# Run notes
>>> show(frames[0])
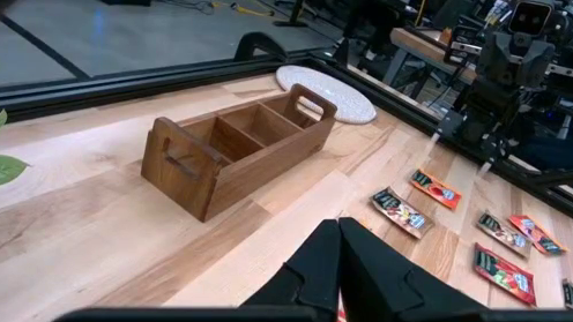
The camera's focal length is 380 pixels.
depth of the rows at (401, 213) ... 445mm
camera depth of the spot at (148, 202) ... 323mm
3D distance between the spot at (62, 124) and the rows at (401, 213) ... 374mm
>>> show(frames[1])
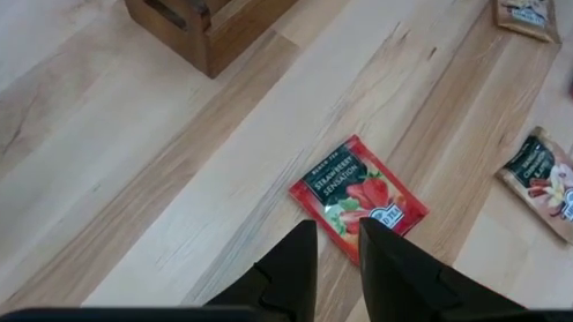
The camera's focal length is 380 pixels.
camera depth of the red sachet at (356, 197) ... 251mm
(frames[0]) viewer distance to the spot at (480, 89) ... 652mm
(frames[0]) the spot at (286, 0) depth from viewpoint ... 4475mm
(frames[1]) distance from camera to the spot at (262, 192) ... 249mm
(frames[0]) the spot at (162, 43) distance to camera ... 2875mm
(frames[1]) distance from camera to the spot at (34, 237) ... 223mm
